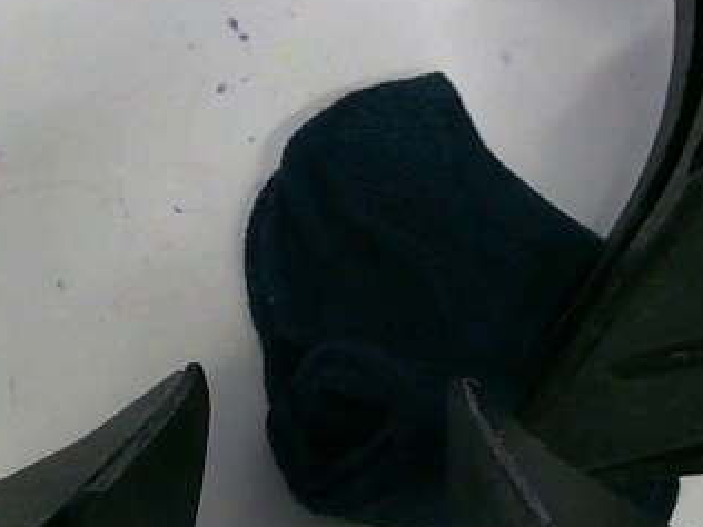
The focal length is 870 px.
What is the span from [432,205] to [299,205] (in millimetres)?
31

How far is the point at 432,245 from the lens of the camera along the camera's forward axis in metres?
0.196

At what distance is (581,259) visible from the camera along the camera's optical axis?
20.4cm

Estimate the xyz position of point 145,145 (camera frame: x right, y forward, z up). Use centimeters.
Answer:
(-4.4, 18.9, 2.5)

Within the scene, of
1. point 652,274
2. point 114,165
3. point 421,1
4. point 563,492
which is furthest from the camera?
point 421,1

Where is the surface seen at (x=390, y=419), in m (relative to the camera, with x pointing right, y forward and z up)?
(0.008, 0.180, -0.032)

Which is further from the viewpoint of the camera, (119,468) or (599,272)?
(599,272)

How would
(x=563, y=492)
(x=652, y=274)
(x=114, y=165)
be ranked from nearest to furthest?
(x=563, y=492), (x=652, y=274), (x=114, y=165)

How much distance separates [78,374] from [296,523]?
0.179 ft

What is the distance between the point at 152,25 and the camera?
0.645 ft

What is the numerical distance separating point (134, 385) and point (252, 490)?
0.033 meters

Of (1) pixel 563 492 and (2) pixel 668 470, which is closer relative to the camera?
(1) pixel 563 492

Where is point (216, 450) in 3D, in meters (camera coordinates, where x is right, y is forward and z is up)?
(-0.028, 0.178, -0.039)

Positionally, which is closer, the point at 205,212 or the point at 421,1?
the point at 205,212

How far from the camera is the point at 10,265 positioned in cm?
17.1

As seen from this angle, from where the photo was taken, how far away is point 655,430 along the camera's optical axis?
0.170m

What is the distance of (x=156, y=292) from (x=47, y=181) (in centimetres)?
3.1

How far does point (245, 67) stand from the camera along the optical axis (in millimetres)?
204

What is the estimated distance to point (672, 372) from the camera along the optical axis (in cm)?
16.7

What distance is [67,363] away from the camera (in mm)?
171

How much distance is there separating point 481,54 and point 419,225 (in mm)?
64

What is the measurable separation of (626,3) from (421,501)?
0.168 meters

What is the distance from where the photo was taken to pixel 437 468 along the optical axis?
0.179 meters
